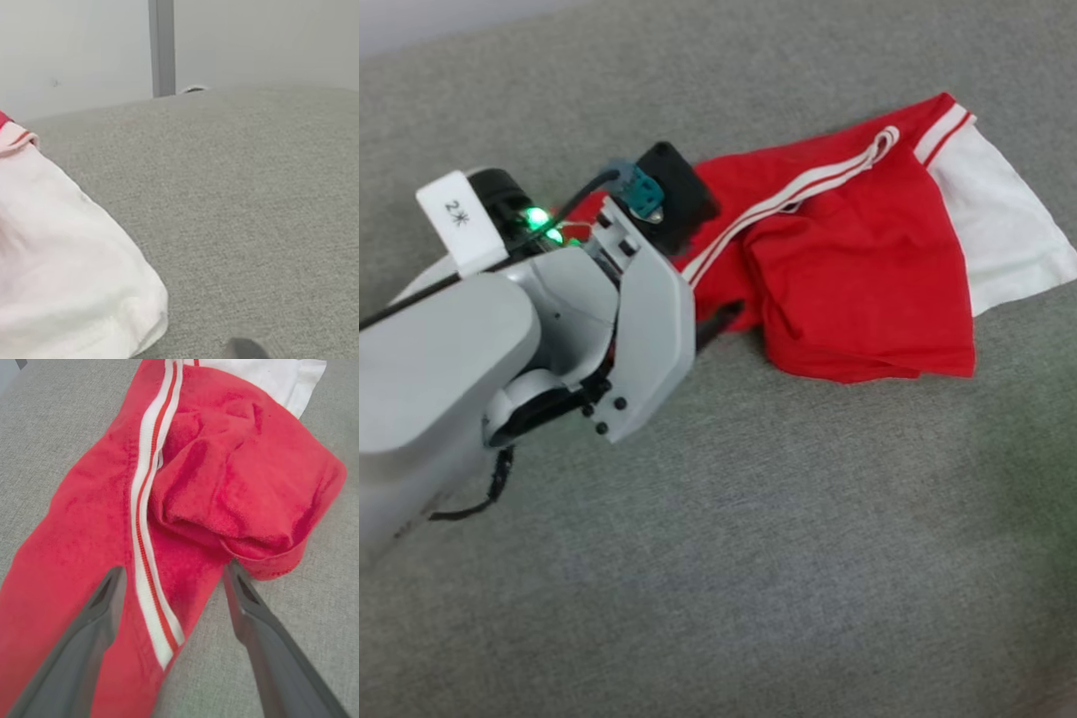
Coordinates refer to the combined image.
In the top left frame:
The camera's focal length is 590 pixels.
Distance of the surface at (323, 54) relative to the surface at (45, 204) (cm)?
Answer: 54.8cm
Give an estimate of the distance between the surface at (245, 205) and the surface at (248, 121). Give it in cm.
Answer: 10.5cm
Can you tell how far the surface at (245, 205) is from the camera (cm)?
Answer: 32.9cm
